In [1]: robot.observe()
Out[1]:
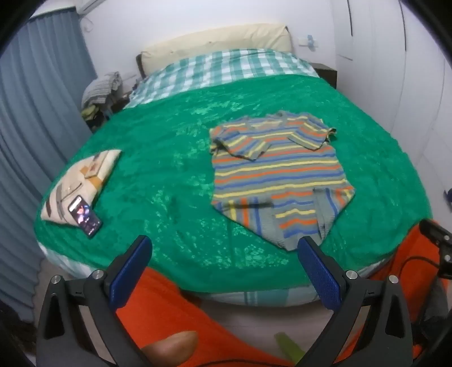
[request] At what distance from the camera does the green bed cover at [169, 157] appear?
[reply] About 57.3 centimetres.
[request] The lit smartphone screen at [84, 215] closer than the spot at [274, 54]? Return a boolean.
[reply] True
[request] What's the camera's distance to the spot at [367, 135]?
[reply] Around 46.5 centimetres.
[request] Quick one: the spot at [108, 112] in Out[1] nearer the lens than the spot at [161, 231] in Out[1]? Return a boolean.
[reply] False
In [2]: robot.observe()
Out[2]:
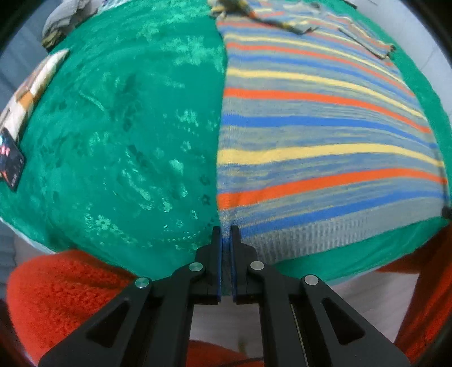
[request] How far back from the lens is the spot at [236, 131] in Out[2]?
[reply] About 11.6 centimetres.
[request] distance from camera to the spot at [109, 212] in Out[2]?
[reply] Approximately 12.4 centimetres.
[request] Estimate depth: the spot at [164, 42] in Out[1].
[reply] It's about 133.2 centimetres away.
